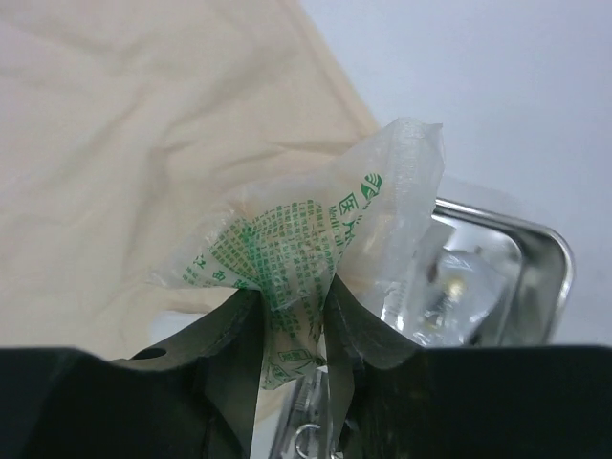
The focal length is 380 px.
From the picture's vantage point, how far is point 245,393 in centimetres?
9.8

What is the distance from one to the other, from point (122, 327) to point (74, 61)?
0.661ft

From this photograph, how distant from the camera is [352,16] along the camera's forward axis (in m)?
0.28

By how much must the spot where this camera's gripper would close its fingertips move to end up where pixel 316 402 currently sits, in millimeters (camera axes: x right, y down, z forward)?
(11, 108, 134)

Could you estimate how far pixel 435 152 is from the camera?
16.4 centimetres

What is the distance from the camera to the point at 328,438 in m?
0.28

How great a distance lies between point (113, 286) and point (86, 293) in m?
0.02

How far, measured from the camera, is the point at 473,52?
0.28 metres

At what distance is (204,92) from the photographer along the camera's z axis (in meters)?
0.28

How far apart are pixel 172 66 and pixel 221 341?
25.5cm

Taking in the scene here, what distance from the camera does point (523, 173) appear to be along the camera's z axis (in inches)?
11.27

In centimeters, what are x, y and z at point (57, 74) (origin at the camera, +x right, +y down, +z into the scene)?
(-18.5, -11.7, 27.7)

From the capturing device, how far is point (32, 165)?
28.0 centimetres

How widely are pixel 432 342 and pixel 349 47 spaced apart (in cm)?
22.7

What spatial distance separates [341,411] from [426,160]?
0.12 meters

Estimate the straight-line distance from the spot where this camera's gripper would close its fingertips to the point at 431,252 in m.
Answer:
0.17

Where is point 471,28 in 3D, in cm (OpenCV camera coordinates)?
(12.3, -15.4, 28.1)

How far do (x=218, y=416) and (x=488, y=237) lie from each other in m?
0.26

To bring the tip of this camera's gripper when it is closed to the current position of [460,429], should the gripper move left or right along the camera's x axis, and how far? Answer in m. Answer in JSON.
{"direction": "right", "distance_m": 0.017}

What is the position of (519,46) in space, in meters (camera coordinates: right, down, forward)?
(0.160, -0.141, 0.283)

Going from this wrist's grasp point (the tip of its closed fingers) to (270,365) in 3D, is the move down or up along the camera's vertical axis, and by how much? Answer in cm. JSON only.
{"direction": "down", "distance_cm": 3.2}

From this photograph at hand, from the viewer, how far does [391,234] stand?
0.524 ft
